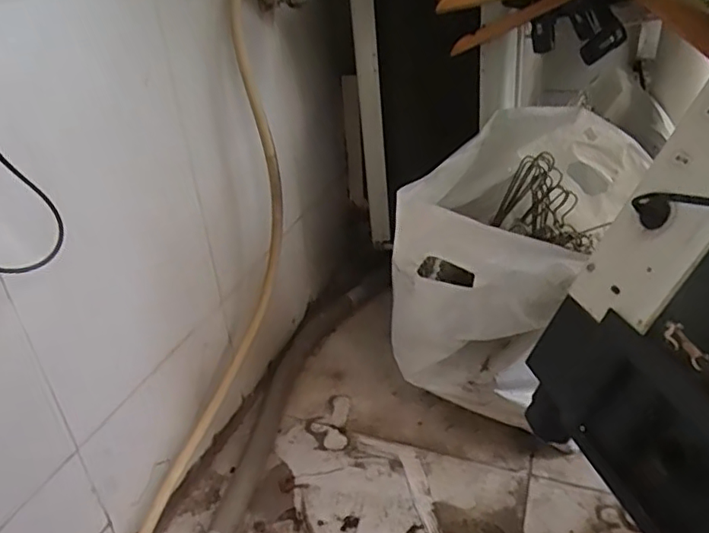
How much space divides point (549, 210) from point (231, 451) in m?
0.624

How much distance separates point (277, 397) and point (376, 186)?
0.457 metres

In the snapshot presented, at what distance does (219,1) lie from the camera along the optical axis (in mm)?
851

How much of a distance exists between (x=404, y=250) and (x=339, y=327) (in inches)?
18.57

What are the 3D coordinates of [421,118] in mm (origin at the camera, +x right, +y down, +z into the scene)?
(126, -277, 1097)

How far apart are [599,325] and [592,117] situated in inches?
18.00

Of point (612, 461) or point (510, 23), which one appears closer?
point (612, 461)

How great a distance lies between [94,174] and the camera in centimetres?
77.4

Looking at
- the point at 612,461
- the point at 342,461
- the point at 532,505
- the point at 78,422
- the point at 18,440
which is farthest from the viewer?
the point at 342,461

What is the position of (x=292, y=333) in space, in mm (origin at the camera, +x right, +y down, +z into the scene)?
(-127, 138, 1196)

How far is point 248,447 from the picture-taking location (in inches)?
36.58

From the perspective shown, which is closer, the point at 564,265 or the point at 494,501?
the point at 564,265

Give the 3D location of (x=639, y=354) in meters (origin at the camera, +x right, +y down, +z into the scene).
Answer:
(0.250, 0.077, 0.514)

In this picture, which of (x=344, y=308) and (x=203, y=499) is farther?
(x=344, y=308)

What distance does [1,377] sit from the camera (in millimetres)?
543

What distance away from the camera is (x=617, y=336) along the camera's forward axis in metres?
0.534

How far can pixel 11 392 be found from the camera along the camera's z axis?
0.553m

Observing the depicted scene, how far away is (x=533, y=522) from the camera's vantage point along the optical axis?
31.04 inches

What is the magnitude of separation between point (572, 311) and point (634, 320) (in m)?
0.068

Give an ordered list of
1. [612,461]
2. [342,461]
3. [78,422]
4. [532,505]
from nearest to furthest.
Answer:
1. [612,461]
2. [78,422]
3. [532,505]
4. [342,461]

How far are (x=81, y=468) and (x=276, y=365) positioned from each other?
0.500m

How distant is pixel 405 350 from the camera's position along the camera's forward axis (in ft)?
2.785

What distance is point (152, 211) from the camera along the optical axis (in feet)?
2.845
